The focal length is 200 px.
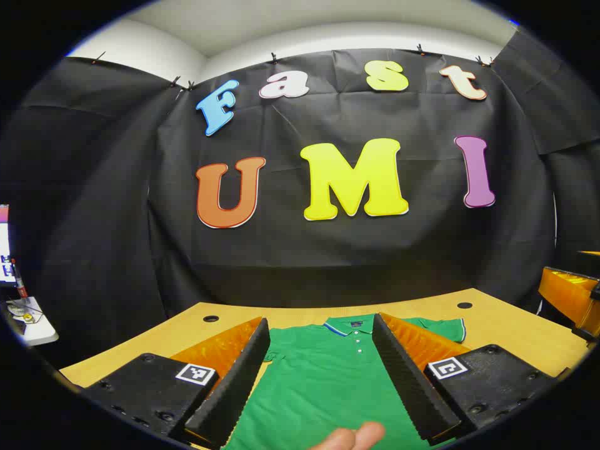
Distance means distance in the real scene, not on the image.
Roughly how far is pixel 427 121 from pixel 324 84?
1.451 ft

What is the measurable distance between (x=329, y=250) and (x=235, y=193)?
39.7 centimetres

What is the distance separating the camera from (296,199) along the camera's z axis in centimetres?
65.5

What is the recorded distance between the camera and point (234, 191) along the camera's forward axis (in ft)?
2.252

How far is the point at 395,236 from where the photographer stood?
1.855 feet

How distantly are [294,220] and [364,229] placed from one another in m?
0.226

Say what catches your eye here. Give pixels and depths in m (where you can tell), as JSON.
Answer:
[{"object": "table", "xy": [500, 324]}, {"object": "shirt", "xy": [325, 374], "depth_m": 0.279}]

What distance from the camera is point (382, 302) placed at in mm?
585

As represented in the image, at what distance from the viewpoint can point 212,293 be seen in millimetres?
684

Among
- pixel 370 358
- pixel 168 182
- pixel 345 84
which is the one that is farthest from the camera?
pixel 168 182

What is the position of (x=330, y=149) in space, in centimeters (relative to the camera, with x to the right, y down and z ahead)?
(9.4, -28.8, 61.8)

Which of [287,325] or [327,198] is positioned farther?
[327,198]

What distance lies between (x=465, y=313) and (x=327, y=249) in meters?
0.496

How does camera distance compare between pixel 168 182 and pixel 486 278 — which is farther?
pixel 168 182

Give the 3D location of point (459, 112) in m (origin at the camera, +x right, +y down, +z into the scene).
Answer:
(0.584, -0.505, 0.465)

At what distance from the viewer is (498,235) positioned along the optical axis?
18.01 inches

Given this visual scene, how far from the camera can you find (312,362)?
326 mm

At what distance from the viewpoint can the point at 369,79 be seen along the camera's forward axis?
56.0 centimetres
